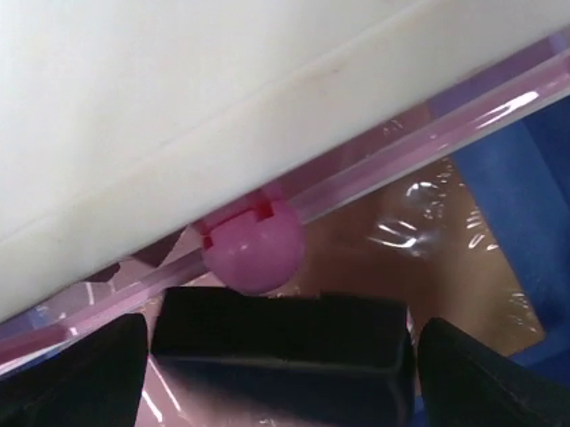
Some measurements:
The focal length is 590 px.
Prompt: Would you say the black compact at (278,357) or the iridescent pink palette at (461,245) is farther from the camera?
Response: iridescent pink palette

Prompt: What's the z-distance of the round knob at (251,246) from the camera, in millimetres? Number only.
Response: 103

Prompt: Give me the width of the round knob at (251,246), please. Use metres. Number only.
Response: 0.019

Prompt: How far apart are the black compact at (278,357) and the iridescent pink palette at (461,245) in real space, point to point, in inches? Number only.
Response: 3.6

